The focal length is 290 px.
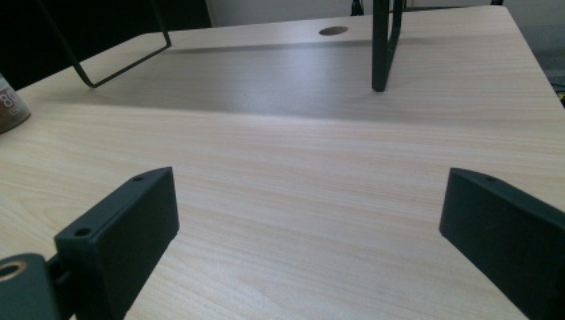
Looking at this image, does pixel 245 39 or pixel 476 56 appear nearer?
pixel 476 56

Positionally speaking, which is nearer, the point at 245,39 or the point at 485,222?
the point at 485,222

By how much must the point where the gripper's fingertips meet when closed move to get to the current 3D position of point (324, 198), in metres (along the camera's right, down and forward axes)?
(0.017, 0.017, 0.065)

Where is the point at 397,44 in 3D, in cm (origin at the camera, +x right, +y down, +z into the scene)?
(14.6, -14.5, 36.4)

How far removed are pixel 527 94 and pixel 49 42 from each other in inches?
62.36

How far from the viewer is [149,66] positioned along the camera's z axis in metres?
0.488

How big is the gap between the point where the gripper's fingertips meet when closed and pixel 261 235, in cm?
6.5

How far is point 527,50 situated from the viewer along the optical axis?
289mm

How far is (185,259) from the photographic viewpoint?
0.159 m

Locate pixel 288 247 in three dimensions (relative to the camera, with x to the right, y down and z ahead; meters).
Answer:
(0.003, 0.046, 0.154)

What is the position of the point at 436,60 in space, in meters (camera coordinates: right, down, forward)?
(0.165, -0.106, 0.307)

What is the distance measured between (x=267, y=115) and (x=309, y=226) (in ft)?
0.463

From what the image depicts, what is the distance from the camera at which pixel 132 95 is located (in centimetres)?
38.7

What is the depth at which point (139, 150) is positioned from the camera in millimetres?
265

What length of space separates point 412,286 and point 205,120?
23.1 centimetres

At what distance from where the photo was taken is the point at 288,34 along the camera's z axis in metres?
0.503

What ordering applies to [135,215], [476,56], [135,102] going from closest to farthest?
[135,215], [476,56], [135,102]

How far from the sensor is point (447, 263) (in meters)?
0.132

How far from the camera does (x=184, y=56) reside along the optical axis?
49.7 cm

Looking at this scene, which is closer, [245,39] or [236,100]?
[236,100]

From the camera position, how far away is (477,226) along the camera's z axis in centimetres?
8.0

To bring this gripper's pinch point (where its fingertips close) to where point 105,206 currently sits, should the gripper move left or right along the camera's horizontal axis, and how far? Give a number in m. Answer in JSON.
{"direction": "left", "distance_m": 0.051}

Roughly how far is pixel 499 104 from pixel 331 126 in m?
0.130

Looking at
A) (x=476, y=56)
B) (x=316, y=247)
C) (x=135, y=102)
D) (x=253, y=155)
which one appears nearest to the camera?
(x=316, y=247)

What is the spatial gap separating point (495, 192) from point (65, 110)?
471mm

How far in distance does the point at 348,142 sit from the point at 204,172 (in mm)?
111

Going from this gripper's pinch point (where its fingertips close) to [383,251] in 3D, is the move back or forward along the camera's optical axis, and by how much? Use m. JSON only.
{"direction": "forward", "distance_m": 0.030}
